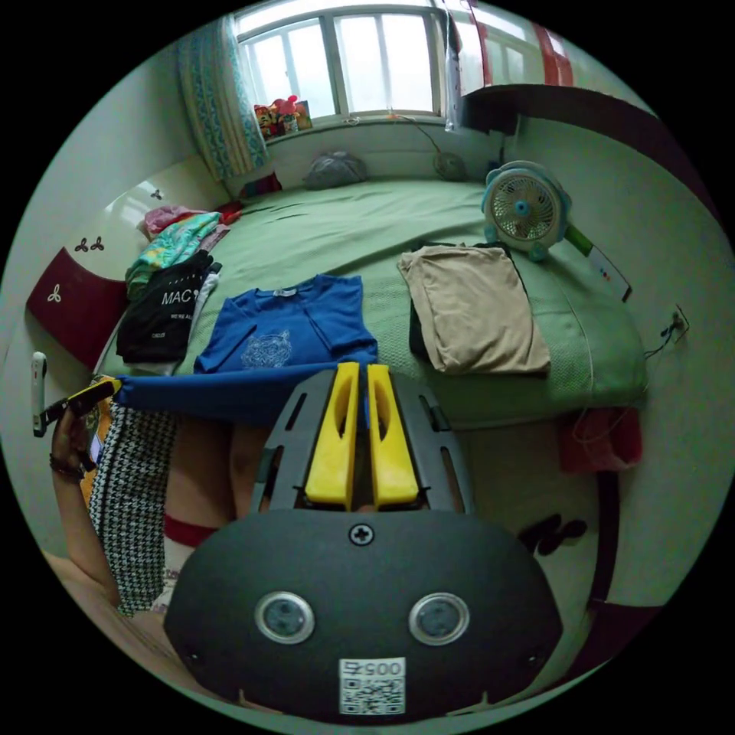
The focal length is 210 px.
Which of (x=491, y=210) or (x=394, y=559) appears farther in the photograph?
(x=491, y=210)

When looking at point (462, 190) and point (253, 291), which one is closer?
point (253, 291)

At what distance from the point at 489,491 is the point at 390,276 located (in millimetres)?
835

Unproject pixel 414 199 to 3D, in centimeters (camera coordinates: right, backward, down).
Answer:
(21.8, -84.5, -85.5)

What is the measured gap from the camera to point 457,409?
0.392 meters

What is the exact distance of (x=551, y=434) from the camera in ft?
2.441

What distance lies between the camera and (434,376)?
0.384 m

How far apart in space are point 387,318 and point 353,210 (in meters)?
0.741

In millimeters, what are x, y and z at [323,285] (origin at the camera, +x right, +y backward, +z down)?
(-120, -514, -222)

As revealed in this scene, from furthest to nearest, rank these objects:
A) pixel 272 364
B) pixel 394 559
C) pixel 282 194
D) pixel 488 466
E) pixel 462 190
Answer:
pixel 282 194 > pixel 462 190 > pixel 488 466 > pixel 272 364 > pixel 394 559

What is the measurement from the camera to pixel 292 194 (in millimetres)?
1135

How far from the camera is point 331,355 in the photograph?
0.412 metres

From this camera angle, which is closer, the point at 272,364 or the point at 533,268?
the point at 272,364

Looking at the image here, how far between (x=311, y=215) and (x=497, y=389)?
1037mm

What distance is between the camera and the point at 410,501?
60mm

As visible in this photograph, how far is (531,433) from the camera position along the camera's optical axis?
0.762m

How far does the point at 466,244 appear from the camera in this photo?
22.65 inches

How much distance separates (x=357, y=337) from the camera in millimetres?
419

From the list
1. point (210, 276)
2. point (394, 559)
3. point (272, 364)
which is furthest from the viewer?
point (210, 276)

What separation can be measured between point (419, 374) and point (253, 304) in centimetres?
46.6

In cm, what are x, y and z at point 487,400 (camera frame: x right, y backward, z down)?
(22.7, -37.9, 5.3)

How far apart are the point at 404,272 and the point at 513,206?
45.5 centimetres

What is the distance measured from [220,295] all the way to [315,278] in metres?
0.335
